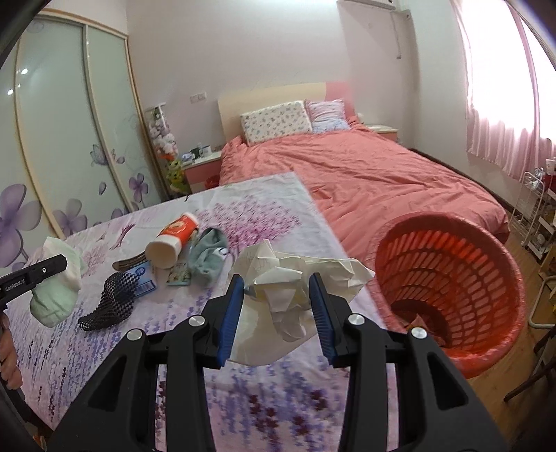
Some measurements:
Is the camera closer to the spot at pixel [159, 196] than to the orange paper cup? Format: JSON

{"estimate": false}

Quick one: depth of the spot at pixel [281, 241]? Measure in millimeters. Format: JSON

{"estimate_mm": 300}

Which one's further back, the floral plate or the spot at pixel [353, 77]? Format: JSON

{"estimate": null}

